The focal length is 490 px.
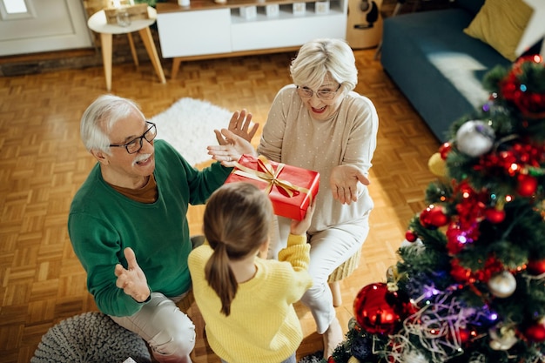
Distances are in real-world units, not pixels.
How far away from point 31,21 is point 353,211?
11.2 ft

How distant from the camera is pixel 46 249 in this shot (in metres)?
2.59

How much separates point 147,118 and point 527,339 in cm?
295

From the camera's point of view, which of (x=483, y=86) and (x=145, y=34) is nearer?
(x=483, y=86)

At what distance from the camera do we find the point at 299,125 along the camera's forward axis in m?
1.97

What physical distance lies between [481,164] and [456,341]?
1.44ft

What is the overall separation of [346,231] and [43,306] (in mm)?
1478

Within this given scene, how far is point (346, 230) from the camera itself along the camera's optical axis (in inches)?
78.1

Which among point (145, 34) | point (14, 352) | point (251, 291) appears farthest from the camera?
point (145, 34)

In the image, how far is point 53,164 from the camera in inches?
125

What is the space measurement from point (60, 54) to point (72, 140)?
47.8 inches

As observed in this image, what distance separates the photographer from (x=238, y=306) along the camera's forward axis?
4.34 feet

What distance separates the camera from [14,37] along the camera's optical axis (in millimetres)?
4074

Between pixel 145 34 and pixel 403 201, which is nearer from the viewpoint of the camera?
pixel 403 201

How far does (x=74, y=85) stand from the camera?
3953 millimetres

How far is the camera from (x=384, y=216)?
2.69 metres

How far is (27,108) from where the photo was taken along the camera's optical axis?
12.1 ft

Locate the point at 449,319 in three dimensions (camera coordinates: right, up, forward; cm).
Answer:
(41, -32, 113)

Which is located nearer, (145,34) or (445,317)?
(445,317)

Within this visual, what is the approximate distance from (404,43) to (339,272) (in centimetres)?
201

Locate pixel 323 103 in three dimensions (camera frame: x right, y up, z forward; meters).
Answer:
(0.19, 0.30, 1.85)

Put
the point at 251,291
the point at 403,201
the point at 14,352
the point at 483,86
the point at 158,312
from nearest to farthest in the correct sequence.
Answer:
the point at 483,86 → the point at 251,291 → the point at 158,312 → the point at 14,352 → the point at 403,201

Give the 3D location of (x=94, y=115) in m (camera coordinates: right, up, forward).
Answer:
(-0.58, 0.22, 1.59)
